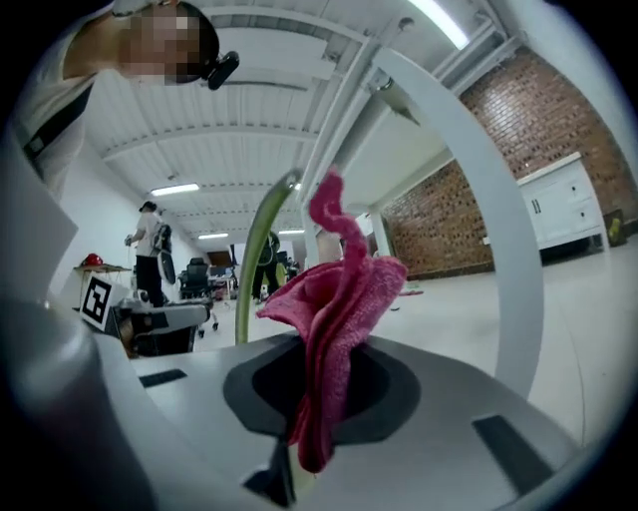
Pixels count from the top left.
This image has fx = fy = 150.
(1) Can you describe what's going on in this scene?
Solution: A fisheye view shows a pinkish-red cloth in front of a grey gripper mount, inside a bright room with a white ceiling and strip lights. A person with a blurred face is close by at the upper left, and other people stand further back. There is a brick wall with a white cabinet on the right, and a black-and-white square marker on the left.
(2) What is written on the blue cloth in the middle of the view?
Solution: The cloth is pink, with no visible writing.
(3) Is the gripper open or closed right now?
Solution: The gripper looks closed, with the cloth pinched at its tip.
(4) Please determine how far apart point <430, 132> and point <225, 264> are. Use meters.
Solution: 8.05 meters
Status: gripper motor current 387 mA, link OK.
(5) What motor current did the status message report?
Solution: The status message reported a motor current of 387 mA.
